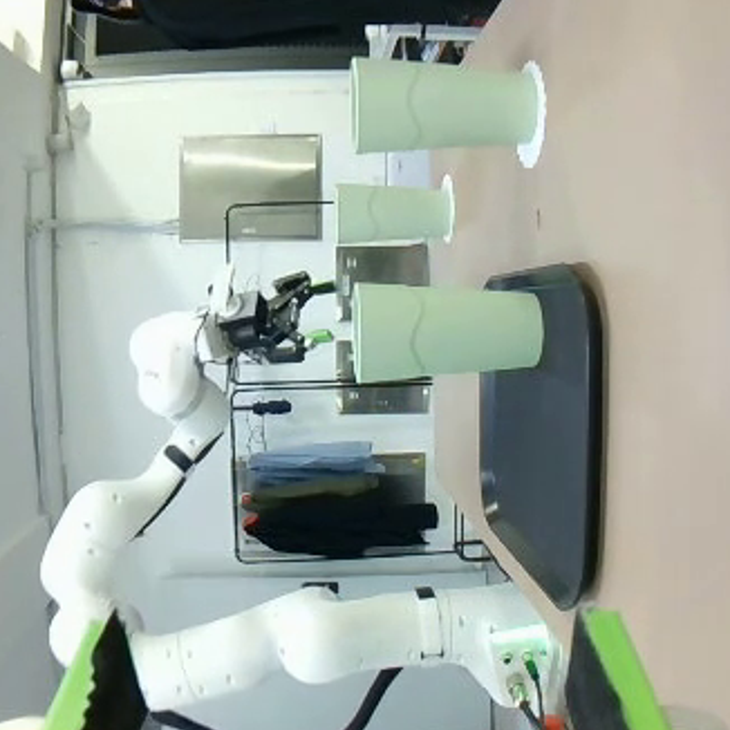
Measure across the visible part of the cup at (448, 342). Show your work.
Physical size ~ 6.9 cm
Edge pixels: (448, 289), (448, 372)
Size in pixels = 372 - 289 = 83 px
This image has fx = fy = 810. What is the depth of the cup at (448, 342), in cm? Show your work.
Distance from the camera = focal length * physical size / size in pixels = 810 * 6.9 / 83 = 67.3 cm
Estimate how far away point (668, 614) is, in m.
0.44
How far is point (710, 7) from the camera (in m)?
0.35
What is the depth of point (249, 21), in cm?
227.8
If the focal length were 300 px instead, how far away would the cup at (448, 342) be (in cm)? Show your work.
Distance from the camera = focal length * physical size / size in pixels = 300 * 6.9 / 83 = 24.9 cm
